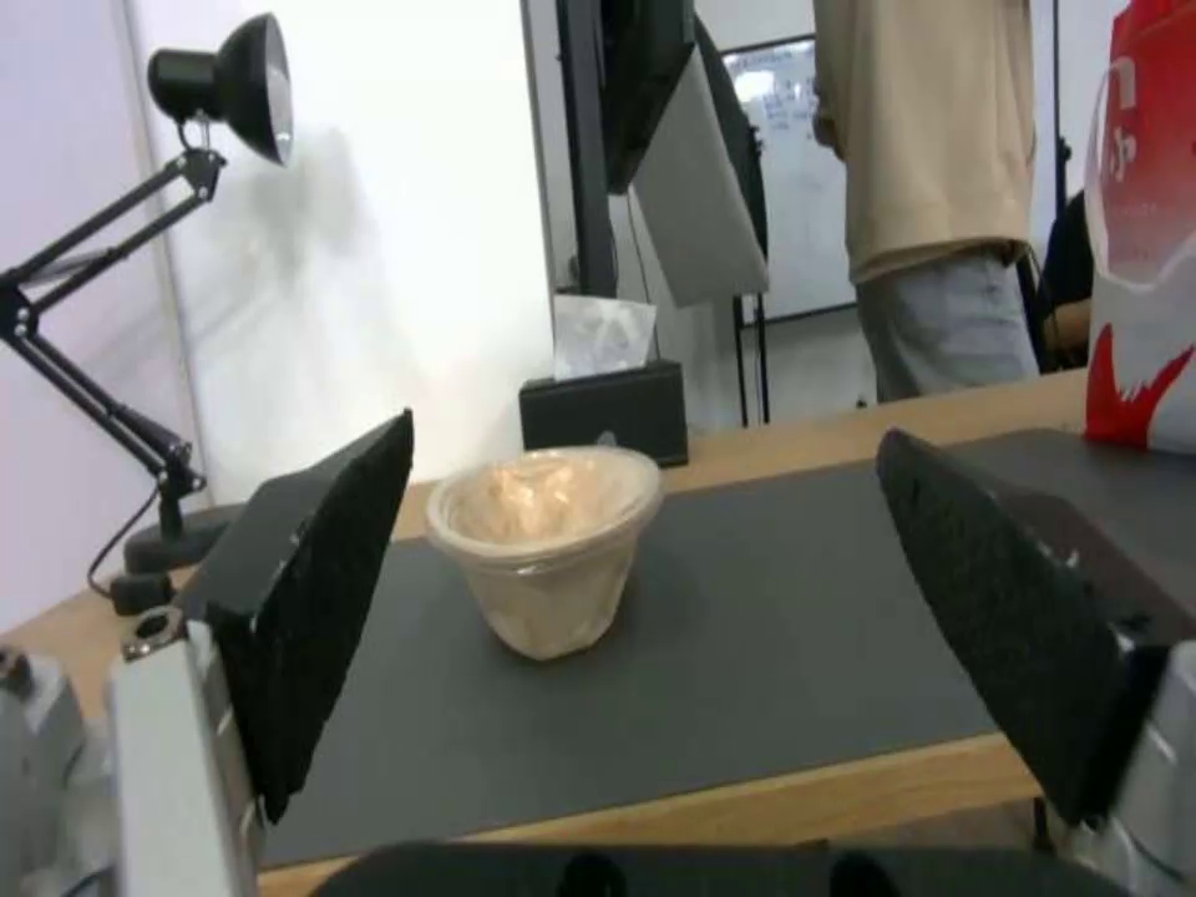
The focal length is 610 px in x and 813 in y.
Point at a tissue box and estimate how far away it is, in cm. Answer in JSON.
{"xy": [604, 410], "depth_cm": 73.1}
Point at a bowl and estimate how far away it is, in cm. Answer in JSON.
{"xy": [545, 548], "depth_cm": 30.4}
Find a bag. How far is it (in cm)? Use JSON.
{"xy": [1139, 248], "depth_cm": 47.1}
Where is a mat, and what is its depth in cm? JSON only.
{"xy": [746, 648], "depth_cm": 34.6}
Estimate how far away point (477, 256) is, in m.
0.877
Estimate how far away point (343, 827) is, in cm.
27.0
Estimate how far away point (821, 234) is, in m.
2.776
